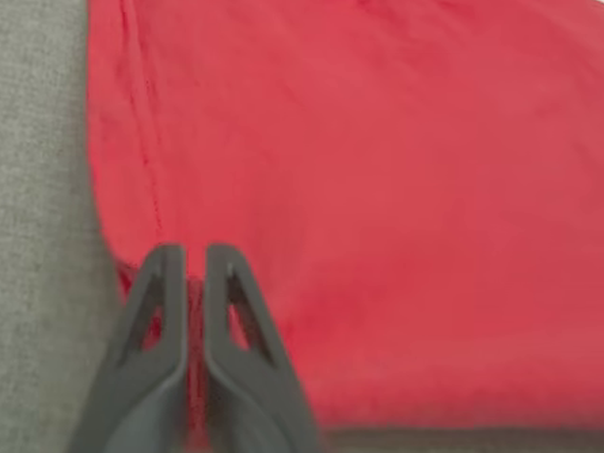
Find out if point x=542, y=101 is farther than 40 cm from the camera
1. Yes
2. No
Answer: 2
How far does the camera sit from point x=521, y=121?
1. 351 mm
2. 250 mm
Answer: 2
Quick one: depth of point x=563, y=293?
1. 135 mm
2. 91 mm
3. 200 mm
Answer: 3
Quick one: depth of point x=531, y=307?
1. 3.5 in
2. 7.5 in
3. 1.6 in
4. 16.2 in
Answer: 2
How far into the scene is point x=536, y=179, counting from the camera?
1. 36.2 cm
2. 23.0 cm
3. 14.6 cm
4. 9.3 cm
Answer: 2
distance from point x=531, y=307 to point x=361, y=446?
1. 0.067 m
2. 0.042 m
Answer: 1
